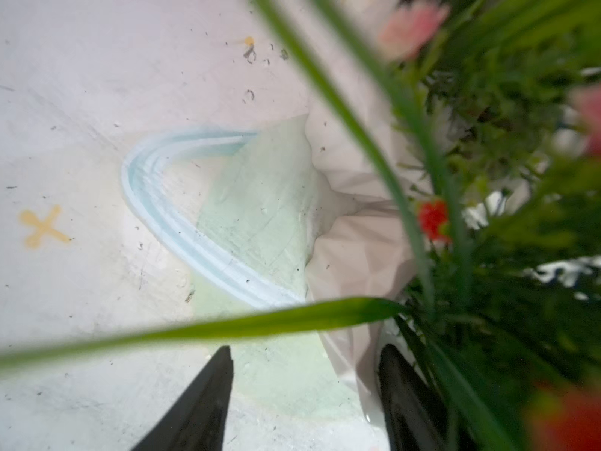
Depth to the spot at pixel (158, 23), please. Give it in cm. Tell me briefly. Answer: 13.6 cm from the camera.
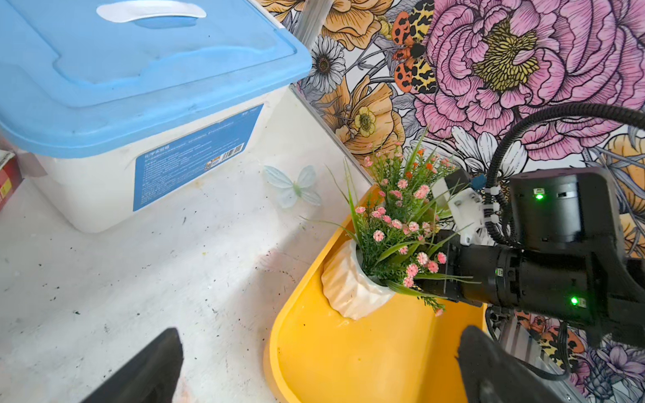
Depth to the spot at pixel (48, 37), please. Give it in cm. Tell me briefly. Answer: 21.1 cm from the camera.
